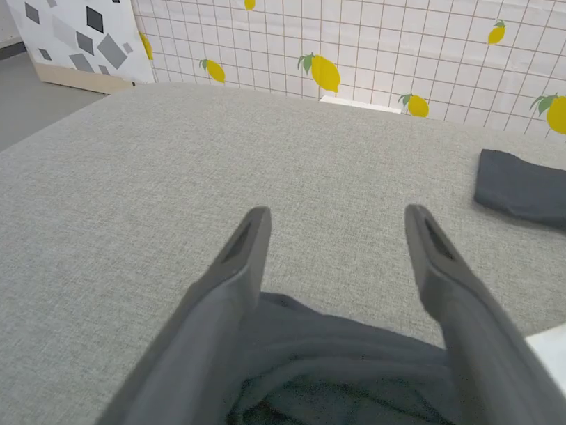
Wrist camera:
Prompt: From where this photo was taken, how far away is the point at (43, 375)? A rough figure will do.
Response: 18 centimeters

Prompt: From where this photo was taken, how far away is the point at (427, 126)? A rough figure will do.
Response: 35 centimeters

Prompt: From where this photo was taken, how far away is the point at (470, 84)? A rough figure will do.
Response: 73 centimeters

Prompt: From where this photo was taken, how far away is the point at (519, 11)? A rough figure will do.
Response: 60 centimeters

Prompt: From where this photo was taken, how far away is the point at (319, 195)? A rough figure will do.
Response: 26 centimeters

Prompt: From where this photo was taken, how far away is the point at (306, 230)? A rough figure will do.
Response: 24 centimeters

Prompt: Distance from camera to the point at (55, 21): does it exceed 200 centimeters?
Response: nope

